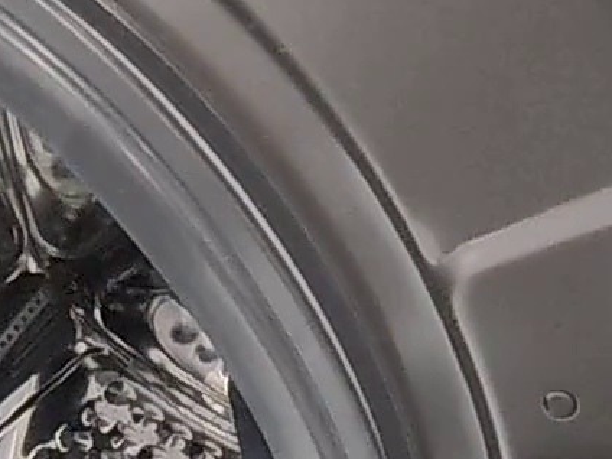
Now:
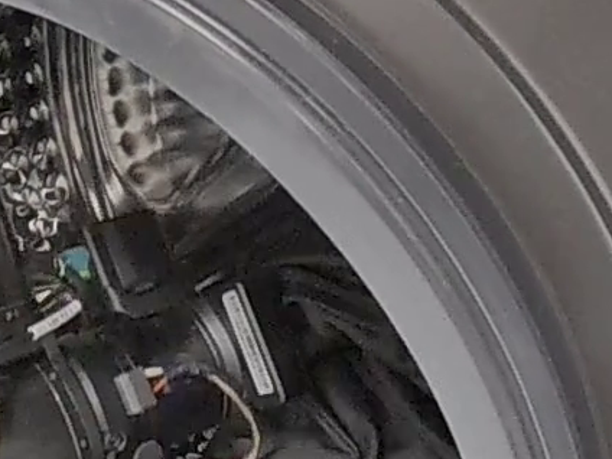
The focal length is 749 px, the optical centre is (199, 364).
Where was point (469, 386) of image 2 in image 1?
[270, 376]
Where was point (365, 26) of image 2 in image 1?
[149, 18]
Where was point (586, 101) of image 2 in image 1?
[357, 86]
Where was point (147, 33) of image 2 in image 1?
out of view
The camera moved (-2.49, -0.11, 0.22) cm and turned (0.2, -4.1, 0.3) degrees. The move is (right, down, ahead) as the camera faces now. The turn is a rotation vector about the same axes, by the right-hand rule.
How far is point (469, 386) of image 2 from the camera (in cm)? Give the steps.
Same point in image 1: (270, 376)
Lens distortion: too large to triangulate
Estimated depth ≈ 12.4 cm
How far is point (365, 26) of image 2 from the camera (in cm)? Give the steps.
Same point in image 1: (149, 18)
Lens distortion: too large to triangulate
Estimated depth ≈ 10.5 cm
